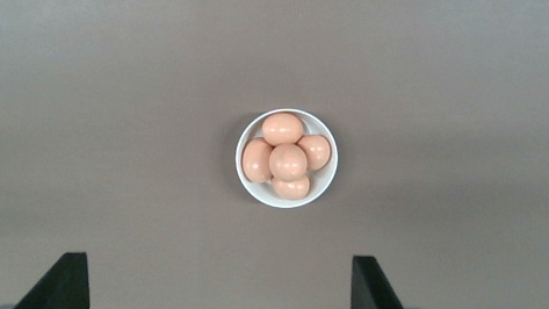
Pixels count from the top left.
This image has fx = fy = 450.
Do we move right or left to line up with the bowl at (x=322, y=178)?

Relative to the end effector, the bowl at (x=322, y=178) falls on the right.

Sideways distance, fingertips to the egg at (x=282, y=128)? No need to be exact.

Measured left/right from the fingertips, the egg at (x=282, y=128) sits 5 centimeters to the right.

Would the egg at (x=282, y=128) remain out ahead of the end effector after it moves 82 centimeters forward? True or false?

false

Is the gripper going to be short of the bowl at (x=322, y=178) even after moving 70 centimeters in the direction it points? True or false?

false

